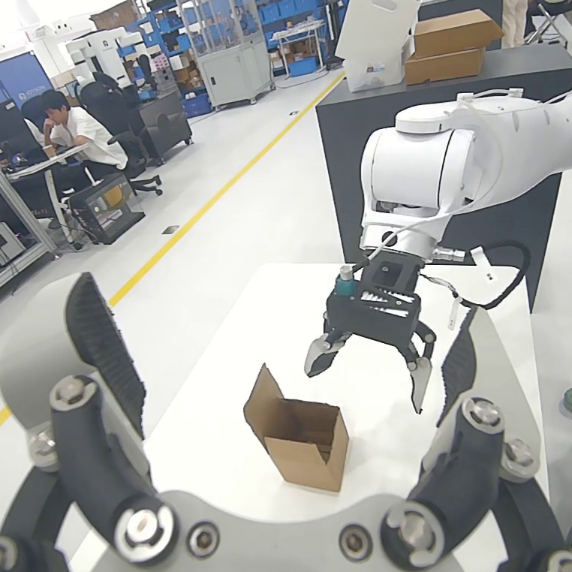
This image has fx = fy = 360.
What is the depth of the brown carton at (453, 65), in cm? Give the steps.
Real size ≈ 21.4 cm
Edge pixels: (404, 68), (481, 64)
Size in the image = √((481 − 404)² + (68 − 64)²) = 77 px
Depth = focal length × real size ÷ size in the image = 360 × 21.4 ÷ 77 = 100.1 cm
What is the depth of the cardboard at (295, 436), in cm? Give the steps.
Real size ≈ 10.0 cm
Edge pixels: (277, 467), (316, 402)
Size in the image = √((316 − 277)² + (467 − 402)²) = 76 px
Depth = focal length × real size ÷ size in the image = 360 × 10.0 ÷ 76 = 47.4 cm
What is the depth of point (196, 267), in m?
2.338
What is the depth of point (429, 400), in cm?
54.7
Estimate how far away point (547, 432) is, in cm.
108.6
